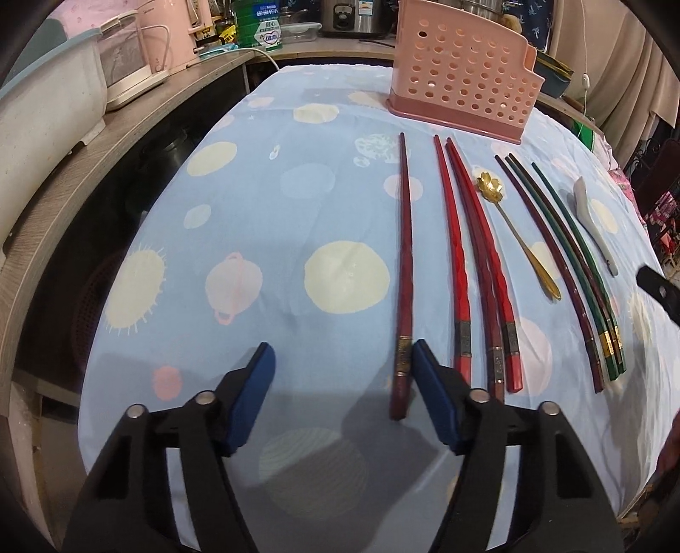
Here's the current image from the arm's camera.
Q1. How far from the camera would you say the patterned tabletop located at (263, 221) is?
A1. Around 6.4 in

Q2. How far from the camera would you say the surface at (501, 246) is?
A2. Around 6.2 in

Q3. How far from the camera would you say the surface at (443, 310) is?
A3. Around 5.2 in

